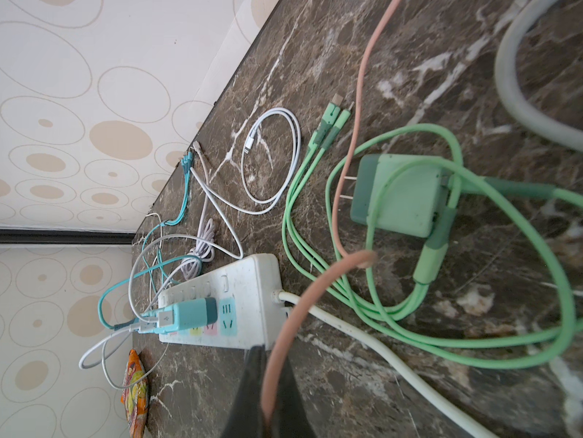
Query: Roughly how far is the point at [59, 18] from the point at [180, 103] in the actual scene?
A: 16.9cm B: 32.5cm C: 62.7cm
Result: A: 16.9cm
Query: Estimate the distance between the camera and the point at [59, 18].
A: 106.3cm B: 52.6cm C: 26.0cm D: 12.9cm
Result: C: 26.0cm
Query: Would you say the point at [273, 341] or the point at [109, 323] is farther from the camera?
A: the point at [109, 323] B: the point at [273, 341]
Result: A: the point at [109, 323]
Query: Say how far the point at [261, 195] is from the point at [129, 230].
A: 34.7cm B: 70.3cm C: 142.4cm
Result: B: 70.3cm
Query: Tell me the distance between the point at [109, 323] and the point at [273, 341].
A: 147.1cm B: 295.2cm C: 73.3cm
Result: C: 73.3cm
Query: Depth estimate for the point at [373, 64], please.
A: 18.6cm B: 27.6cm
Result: A: 18.6cm
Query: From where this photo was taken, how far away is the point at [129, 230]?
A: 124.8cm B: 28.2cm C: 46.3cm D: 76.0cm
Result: D: 76.0cm
